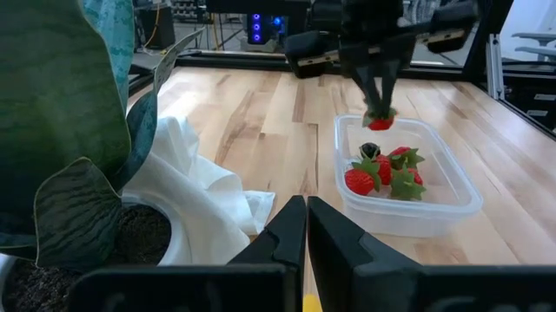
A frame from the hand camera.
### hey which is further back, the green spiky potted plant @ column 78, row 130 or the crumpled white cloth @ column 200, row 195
the crumpled white cloth

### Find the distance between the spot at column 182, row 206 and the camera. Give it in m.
0.184 metres

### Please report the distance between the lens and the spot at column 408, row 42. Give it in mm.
278 millimetres

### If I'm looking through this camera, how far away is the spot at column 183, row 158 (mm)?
221 millimetres

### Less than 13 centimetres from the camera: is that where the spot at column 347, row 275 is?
yes

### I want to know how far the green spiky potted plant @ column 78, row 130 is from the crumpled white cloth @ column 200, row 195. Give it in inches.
3.7 inches

